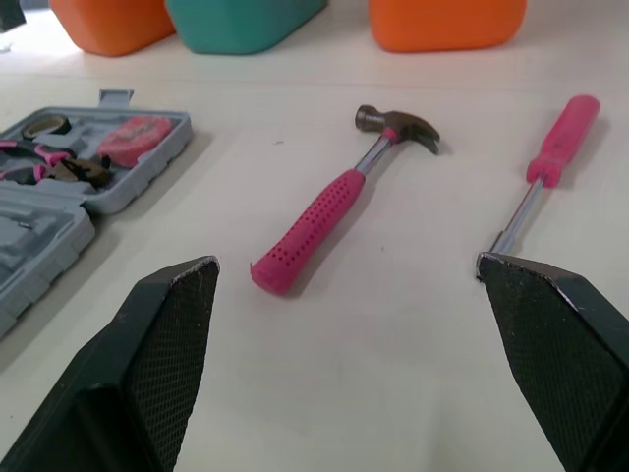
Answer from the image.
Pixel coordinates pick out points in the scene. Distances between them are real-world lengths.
[INFO] the spot at [596, 131] ↔ the spot at [145, 309] distance: 29.6 cm.
[INFO] true distance the spot at [365, 378] to the spot at [157, 345]: 11.8 cm.
[INFO] the spot at [365, 378]/the spot at [596, 131] farther from lens: The spot at [596, 131].
[INFO] the spot at [157, 345] observed depth: 6.4 cm.
